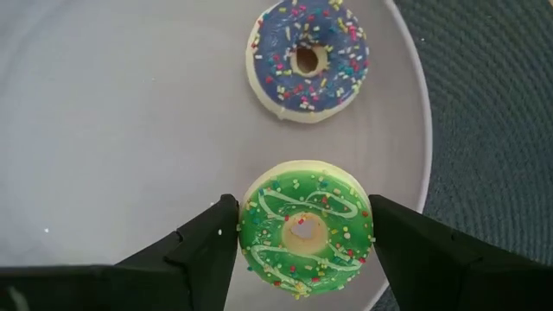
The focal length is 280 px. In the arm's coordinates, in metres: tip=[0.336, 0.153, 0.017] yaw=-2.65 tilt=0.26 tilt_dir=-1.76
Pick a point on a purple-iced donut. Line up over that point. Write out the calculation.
Purple-iced donut: at (308, 59)
Going straight down, the gripper lands at: (303, 204)
Gap right in the picture ≈ 0.002 m
Gap up in the picture ≈ 0.055 m
Picture right, in the arm's axes = (cos(yaw), sin(yaw)) = (cos(-2.65), sin(-2.65)) = (-0.882, -0.472)
Picture up, in the arm's axes = (-sin(yaw), cos(yaw)) = (0.472, -0.882)
Move = gap right · picture right + gap up · picture up = 0.002 · (-0.882, -0.472) + 0.055 · (0.472, -0.882) = (0.024, -0.049) m
New position = tip + move = (0.336, 0.153) + (0.024, -0.049) = (0.360, 0.104) m
Length of the move = √(0.024² + (-0.049)²) = 0.055 m
Lined up before the move (within 0.02 m)? 0.055 ≥ 0.02, so no
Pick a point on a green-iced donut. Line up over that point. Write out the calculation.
Green-iced donut: at (304, 232)
Going straight down, the gripper lands at: (303, 204)
Gap right in the picture ≈ -0.005 m
Gap up in the picture ≈ -0.002 m
Picture right, in the arm's axes = (cos(yaw), sin(yaw)) = (cos(-2.65), sin(-2.65)) = (-0.882, -0.472)
Picture up, in the arm's axes = (-sin(yaw), cos(yaw)) = (0.472, -0.882)
Move = gap right · picture right + gap up · picture up = -0.005 · (-0.882, -0.472) + (-0.002) · (0.472, -0.882) = (0.003, 0.004) m
New position = tip + move = (0.336, 0.153) + (0.003, 0.004) = (0.339, 0.157) m
Length of the move = √(0.003² + 0.004²) = 0.005 m
Lined up before the move (within 0.02 m)? 0.005 < 0.02, so yes
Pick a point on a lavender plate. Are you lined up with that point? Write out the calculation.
Lavender plate: at (113, 113)
Going straight down, the gripper lands at: (303, 204)
Gap right in the picture ≈ -0.072 m
Gap up in the picture ≈ 0.035 m
Picture right, in the arm's axes = (cos(yaw), sin(yaw)) = (cos(-2.65), sin(-2.65)) = (-0.882, -0.472)
Picture up, in the arm's axes = (-sin(yaw), cos(yaw)) = (0.472, -0.882)
Move = gap right · picture right + gap up · picture up = -0.072 · (-0.882, -0.472) + 0.035 · (0.472, -0.882) = (0.080, 0.003) m
New position = tip + move = (0.336, 0.153) + (0.080, 0.003) = (0.416, 0.156) m
Length of the move = √(0.080² + 0.003²) = 0.080 m
Lined up (within 0.02 m)? 0.080 ≥ 0.02, so no
